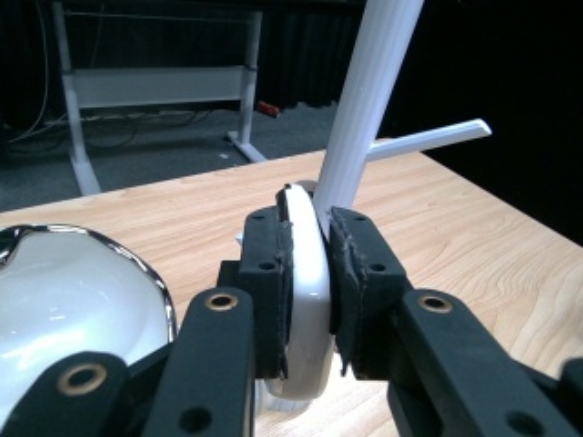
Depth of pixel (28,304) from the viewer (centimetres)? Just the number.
23.1
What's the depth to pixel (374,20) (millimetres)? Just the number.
151
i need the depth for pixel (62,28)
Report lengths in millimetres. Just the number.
1223
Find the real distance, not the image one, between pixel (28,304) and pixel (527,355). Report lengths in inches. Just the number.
15.4
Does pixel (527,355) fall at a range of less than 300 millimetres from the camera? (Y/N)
N
